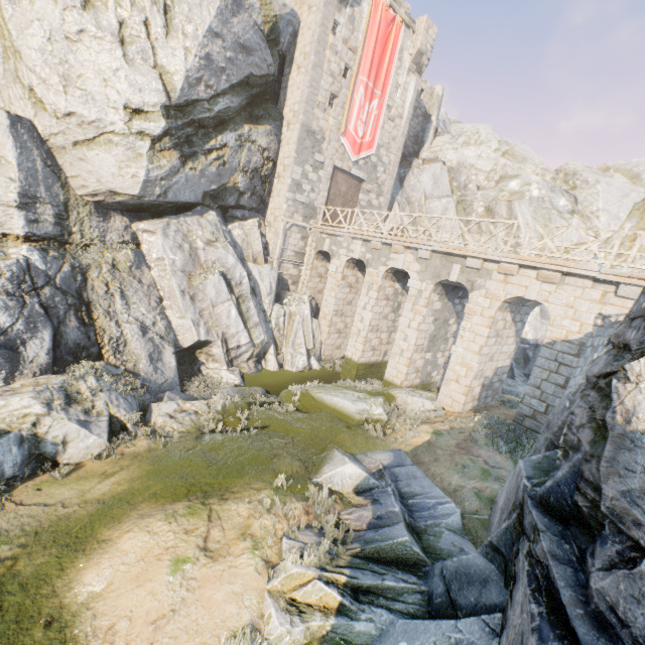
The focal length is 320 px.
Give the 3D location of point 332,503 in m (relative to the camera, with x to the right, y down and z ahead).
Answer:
(0.23, 4.33, 7.72)

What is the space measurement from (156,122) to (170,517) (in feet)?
48.0

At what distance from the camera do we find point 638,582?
2934 millimetres

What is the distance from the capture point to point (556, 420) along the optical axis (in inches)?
332

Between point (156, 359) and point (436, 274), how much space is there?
1274 centimetres

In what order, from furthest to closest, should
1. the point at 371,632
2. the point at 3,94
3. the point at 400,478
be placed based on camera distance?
the point at 3,94 → the point at 400,478 → the point at 371,632

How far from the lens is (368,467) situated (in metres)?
9.42

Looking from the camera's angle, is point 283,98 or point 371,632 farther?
point 283,98

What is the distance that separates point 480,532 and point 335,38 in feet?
77.7

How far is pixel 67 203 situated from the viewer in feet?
42.7

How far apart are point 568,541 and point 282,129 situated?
22.2 metres

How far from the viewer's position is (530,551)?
14.5 feet

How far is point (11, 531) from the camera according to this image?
22.1 feet

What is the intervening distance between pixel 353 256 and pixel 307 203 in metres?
5.00

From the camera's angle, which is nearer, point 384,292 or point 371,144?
point 384,292

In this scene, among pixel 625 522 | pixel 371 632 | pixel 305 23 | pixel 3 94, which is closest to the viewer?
pixel 625 522

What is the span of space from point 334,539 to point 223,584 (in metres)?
2.30

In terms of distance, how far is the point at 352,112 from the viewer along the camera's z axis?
20.2 metres

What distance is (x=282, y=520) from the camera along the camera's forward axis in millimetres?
7012

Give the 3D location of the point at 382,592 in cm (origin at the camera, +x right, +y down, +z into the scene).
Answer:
(109, 492, 588)

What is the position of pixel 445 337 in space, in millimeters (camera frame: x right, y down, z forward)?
(6574, 778, 17172)

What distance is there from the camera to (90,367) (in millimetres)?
10953

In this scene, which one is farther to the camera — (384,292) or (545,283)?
(384,292)
